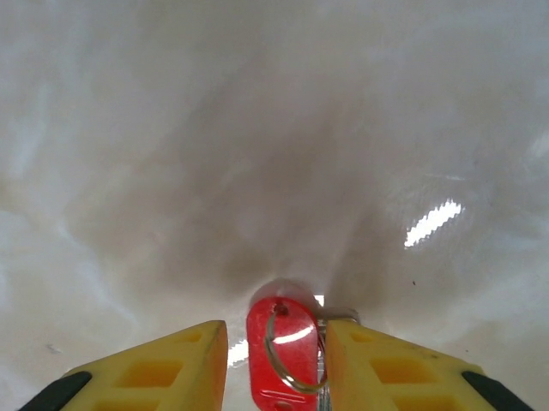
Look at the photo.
Going straight from the red-tagged key at (279, 360) to the spot at pixel (380, 206) covers 2 inches.
In camera coordinates, the red-tagged key at (279, 360) has a depth of 4 inches.
The distance from the camera to the spot at pixel (88, 93) is 4 inches.
The distance between the camera and the spot at pixel (47, 273) comes out to 4 inches.
The camera sees the spot at pixel (13, 72) at a depth of 4 inches.
Relative to the camera, the spot at pixel (222, 347) sits at a depth of 4 inches.
